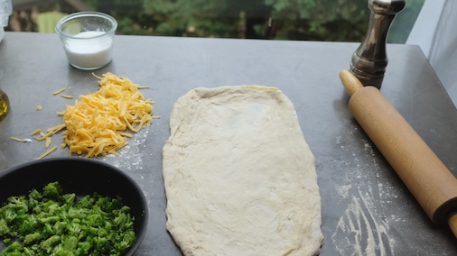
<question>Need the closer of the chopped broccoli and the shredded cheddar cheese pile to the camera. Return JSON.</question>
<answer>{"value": "chopped broccoli"}</answer>
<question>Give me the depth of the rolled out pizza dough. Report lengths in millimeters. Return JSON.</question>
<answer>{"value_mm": 1154}</answer>
